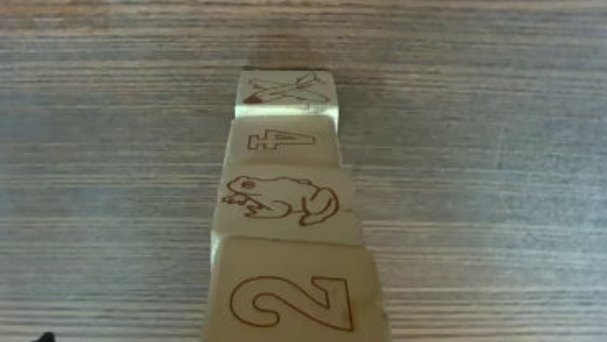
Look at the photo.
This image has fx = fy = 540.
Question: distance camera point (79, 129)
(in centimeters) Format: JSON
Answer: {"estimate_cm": 18.9}

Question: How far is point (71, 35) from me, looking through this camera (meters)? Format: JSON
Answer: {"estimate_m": 0.171}

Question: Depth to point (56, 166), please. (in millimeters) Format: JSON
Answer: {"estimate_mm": 197}

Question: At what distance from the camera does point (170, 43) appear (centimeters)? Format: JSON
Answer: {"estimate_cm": 17.4}

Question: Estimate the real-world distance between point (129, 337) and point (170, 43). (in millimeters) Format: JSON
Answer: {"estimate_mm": 144}

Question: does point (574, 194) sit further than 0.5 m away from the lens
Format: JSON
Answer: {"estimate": false}

